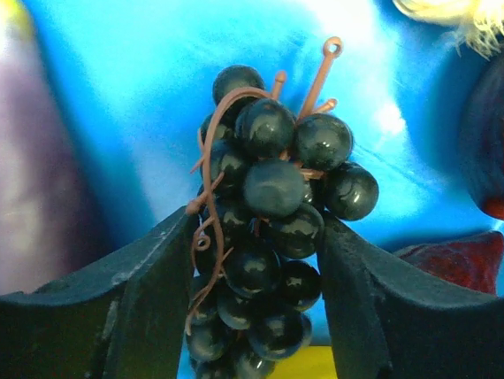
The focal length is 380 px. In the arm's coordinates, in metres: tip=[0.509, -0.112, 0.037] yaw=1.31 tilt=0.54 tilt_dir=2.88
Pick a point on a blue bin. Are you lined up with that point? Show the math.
Blue bin: pixel (149, 19)
Going straight down, the gripper lands at: (255, 218)
Error right in the image ≈ -0.037 m
Error up in the image ≈ 0.073 m
Image right, in the arm's axes = (cos(yaw), sin(yaw)) = (cos(1.31), sin(1.31)) = (0.258, 0.966)
Image up, in the arm's axes = (-sin(yaw), cos(yaw)) = (-0.966, 0.258)
Move = error right × image right + error up × image up = -0.037 × (0.258, 0.966) + 0.073 × (-0.966, 0.258) = (-0.080, -0.017) m
Target = tip + move = (0.509, -0.112) + (-0.080, -0.017) = (0.429, -0.129) m
Distance to move = √((-0.080)² + (-0.017)²) = 0.082 m
Lined up (within 0.02 m)? 0.082 ≥ 0.02, so no
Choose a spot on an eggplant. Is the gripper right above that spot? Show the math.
Eggplant: pixel (29, 205)
Going straight down, the gripper lands at: (255, 218)
Error right in the image ≈ -0.078 m
Error up in the image ≈ 0.012 m
Image right, in the arm's axes = (cos(yaw), sin(yaw)) = (cos(1.31), sin(1.31)) = (0.258, 0.966)
Image up, in the arm's axes = (-sin(yaw), cos(yaw)) = (-0.966, 0.258)
Move = error right × image right + error up × image up = -0.078 × (0.258, 0.966) + 0.012 × (-0.966, 0.258) = (-0.032, -0.072) m
Target = tip + move = (0.509, -0.112) + (-0.032, -0.072) = (0.477, -0.184) m
Distance to move = √((-0.032)² + (-0.072)²) = 0.079 m
Lined up (within 0.02 m)? 0.079 ≥ 0.02, so no
